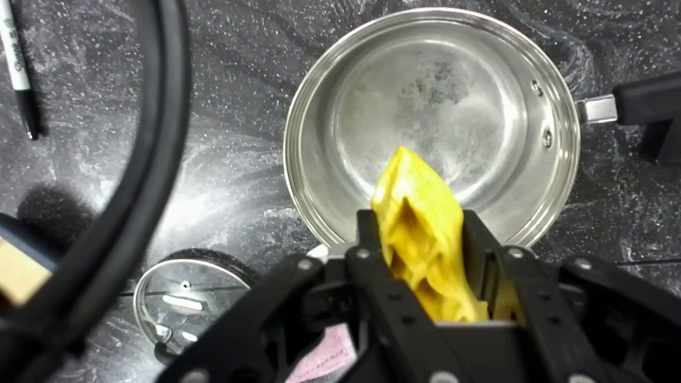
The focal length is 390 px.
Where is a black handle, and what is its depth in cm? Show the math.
Pixel: (646, 98)
Endpoints: (646, 79), (653, 122)
Size in pixels = sqrt((653 - 646)^2 + (122 - 79)^2) = 44 px
Real size ≈ 2.3 cm
Depth = focal length * real size / size in pixels = 390 * 2.3 / 44 = 20.4 cm
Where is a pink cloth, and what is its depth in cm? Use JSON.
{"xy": [326, 354], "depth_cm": 35.3}
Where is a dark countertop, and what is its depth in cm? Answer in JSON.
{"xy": [239, 133], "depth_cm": 36.1}
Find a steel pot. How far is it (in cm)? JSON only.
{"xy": [425, 123], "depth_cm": 32.4}
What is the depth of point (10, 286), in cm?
45.0
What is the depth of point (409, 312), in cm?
9.1
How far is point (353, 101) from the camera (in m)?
0.325
